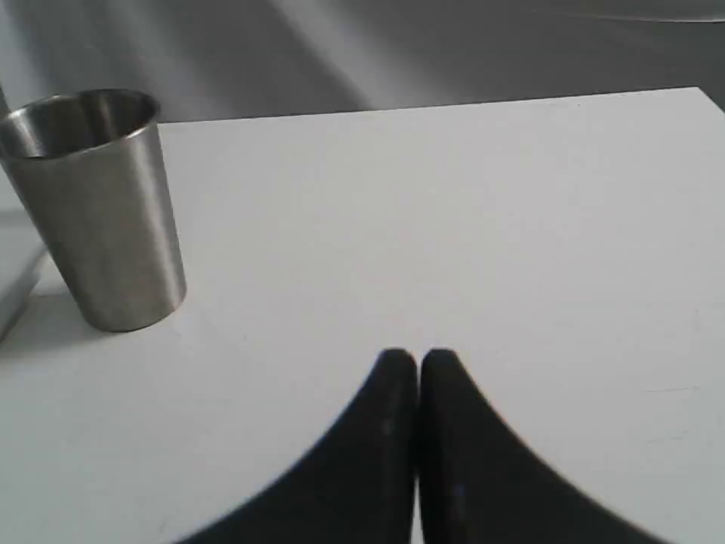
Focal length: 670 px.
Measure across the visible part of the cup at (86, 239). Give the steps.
Actual span ~ 13.7 cm
Edge pixels: (65, 95), (100, 328)
Span in the image = sqrt((100 - 65)**2 + (328 - 95)**2) = 236 px
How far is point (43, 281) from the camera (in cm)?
44.7
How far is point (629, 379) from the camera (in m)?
0.371
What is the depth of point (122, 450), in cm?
33.2
